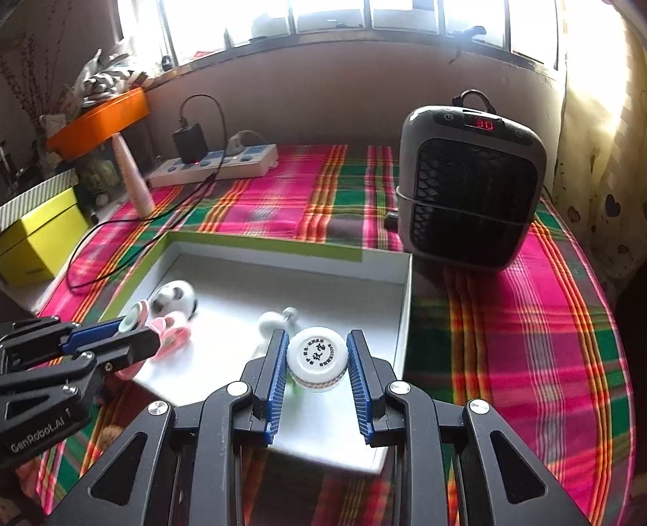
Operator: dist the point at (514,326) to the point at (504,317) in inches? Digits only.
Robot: 0.5
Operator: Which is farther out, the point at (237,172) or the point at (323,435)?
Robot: point at (237,172)
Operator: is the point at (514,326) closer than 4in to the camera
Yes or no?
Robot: no
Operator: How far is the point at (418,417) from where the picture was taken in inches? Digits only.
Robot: 2.5
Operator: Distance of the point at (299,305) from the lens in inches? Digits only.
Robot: 8.1
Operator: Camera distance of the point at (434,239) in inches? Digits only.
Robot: 7.9
